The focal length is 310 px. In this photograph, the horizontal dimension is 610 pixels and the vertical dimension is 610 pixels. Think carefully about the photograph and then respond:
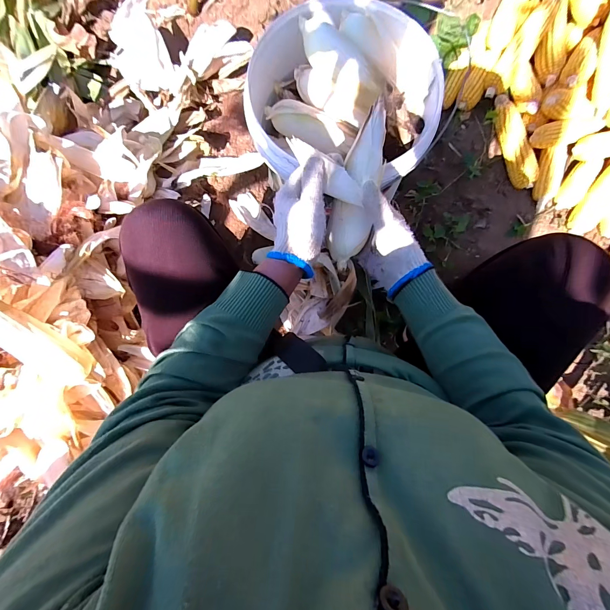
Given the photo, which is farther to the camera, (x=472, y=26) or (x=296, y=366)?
(x=472, y=26)

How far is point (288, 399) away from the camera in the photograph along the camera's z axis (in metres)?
0.235

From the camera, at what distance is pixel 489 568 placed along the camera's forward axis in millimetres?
157

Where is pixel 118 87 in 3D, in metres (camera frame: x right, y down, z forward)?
(-0.486, -0.566, 0.812)

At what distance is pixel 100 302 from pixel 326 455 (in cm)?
57.2

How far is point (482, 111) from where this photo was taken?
0.741 m

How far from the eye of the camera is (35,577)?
149 millimetres

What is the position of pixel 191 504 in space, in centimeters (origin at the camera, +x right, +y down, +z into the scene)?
(-5.9, 10.4, 16.2)

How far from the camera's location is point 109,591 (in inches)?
5.15

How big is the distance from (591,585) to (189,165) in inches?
34.42

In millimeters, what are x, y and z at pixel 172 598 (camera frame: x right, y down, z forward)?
(-55, 122, 129)

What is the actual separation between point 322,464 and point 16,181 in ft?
2.274

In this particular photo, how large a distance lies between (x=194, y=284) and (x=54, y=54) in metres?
0.894

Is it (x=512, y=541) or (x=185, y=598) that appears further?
(x=512, y=541)

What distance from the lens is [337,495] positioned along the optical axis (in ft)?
0.603

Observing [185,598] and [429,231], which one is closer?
[185,598]

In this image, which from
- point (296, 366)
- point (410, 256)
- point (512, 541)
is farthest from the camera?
point (410, 256)

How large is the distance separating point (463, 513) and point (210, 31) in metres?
0.982

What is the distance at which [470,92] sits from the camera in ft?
2.428

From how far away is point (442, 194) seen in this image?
0.759 meters

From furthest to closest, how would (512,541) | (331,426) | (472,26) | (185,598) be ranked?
1. (472,26)
2. (331,426)
3. (512,541)
4. (185,598)

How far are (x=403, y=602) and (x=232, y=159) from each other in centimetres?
83.6

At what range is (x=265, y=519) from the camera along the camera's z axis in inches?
6.51
